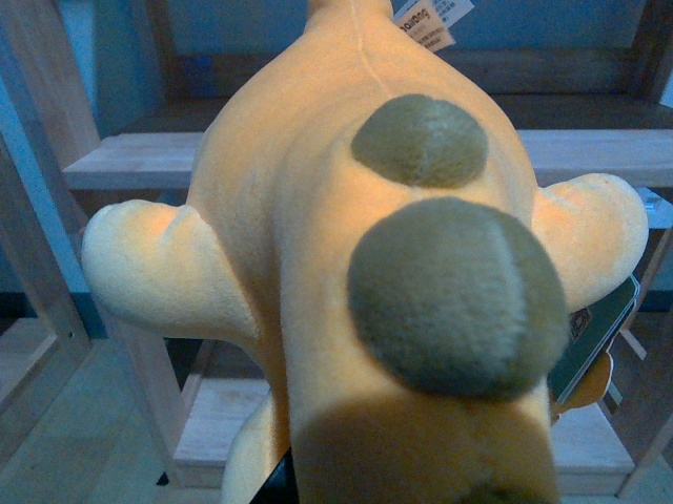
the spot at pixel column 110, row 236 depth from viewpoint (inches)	5
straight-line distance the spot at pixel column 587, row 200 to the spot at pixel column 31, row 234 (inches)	35
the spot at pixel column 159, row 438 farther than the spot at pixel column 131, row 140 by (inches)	5
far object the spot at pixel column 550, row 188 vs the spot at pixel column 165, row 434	spot at pixel column 165, row 434
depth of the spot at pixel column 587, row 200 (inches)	5
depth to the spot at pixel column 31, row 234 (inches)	29
